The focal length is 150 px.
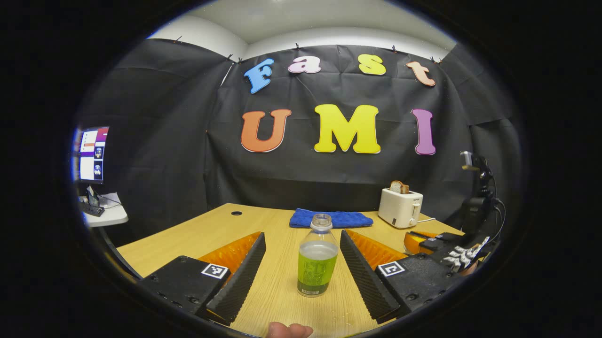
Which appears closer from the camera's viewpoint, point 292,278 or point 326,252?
point 326,252

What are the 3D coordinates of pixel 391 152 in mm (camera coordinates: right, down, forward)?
(442, -110, 640)

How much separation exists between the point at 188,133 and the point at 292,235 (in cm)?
84.0

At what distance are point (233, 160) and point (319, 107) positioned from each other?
54.6 cm

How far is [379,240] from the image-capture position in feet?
1.249

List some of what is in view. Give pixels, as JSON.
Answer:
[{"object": "wooden table", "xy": [278, 300]}, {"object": "monitor", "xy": [91, 152]}, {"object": "uncapped water bottle", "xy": [316, 263]}]

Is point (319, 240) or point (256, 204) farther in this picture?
point (256, 204)

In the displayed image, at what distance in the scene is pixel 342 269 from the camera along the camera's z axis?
0.853 feet

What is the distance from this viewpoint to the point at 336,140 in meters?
0.675

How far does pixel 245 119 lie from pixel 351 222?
78.6cm

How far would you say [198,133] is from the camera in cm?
73.3

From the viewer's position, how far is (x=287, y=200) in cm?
70.7

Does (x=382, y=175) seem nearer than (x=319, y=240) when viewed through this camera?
No

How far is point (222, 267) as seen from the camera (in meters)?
0.066

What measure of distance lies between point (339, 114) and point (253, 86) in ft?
1.956

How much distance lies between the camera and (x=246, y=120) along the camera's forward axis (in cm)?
76.0

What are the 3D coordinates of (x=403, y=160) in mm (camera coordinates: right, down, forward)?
(525, -71, 639)

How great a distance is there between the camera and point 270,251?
336 mm
